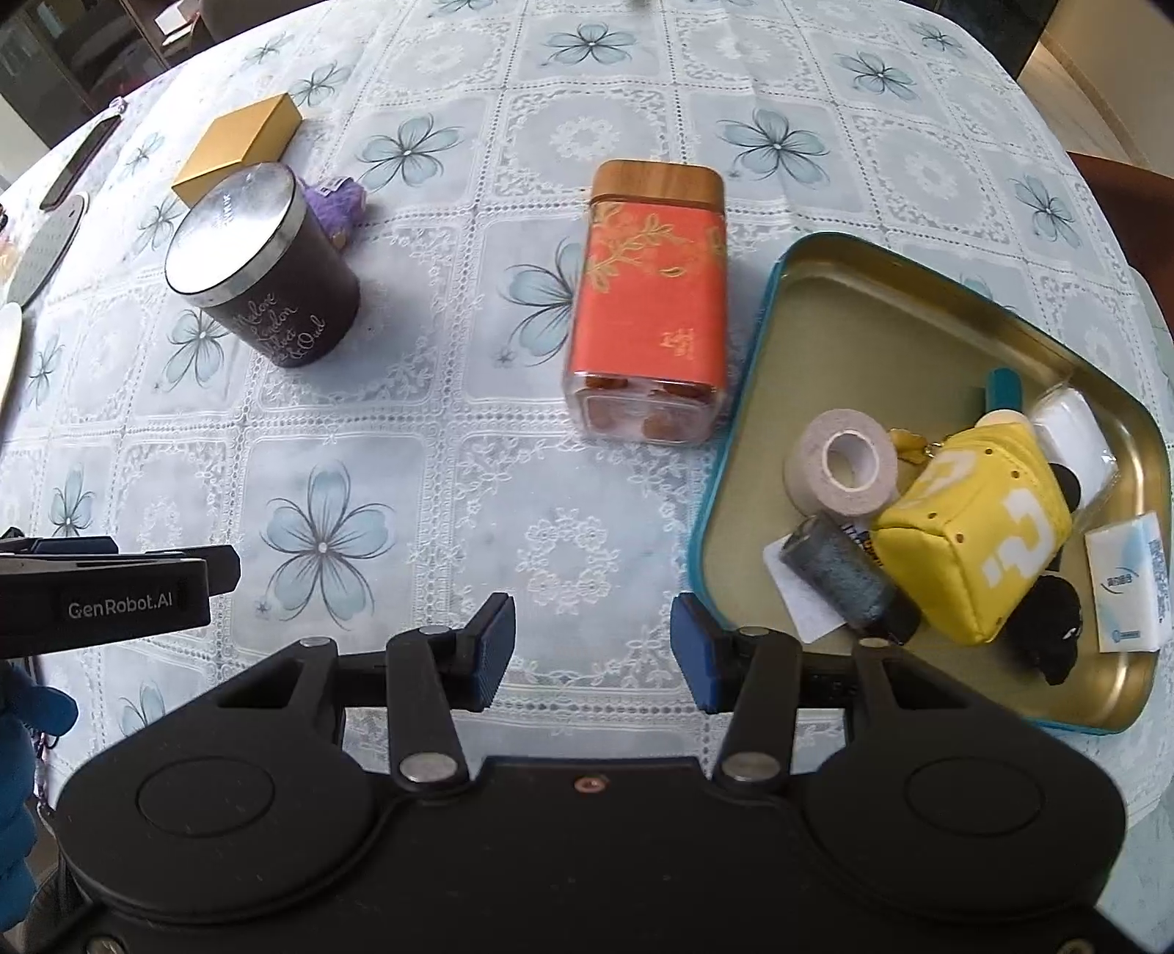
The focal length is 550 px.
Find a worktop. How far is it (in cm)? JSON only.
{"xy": [456, 529], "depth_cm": 24.7}
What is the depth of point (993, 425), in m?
0.19
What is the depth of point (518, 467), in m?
0.25
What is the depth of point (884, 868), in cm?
3.7
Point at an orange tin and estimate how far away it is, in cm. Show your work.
Location: (650, 293)
Edges: (576, 294), (727, 310)
Apparent span = √((727 − 576)² + (310 − 294)²) = 152 px
Real span ≈ 5.9 cm
Distance = focal length × real span / apparent span = 550 × 5.9 / 152 = 21.3 cm
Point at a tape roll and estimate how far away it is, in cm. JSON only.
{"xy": [841, 470], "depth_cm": 22.8}
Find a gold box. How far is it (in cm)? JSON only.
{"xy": [239, 147], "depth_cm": 28.7}
